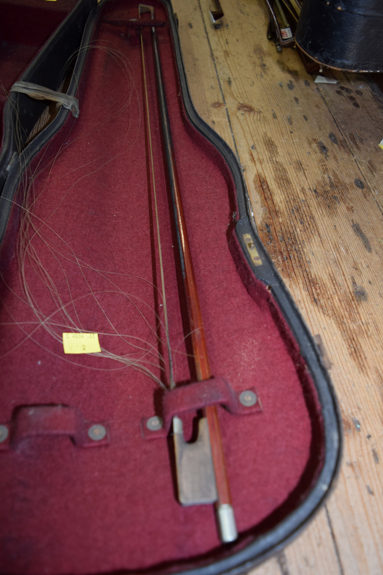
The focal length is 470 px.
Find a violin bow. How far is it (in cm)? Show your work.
Position in the image: (195, 306)
Edges: (142, 4), (227, 539)
Size in pixels = sqrt((227 - 142)^2 + (539 - 4)^2) = 542 px
True size: about 50.6 cm
Depth = focal length * true size / size in pixels = 470 * 50.6 / 542 = 43.9 cm
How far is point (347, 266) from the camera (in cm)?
60.2
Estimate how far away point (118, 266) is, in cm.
54.5
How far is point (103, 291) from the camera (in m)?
0.518
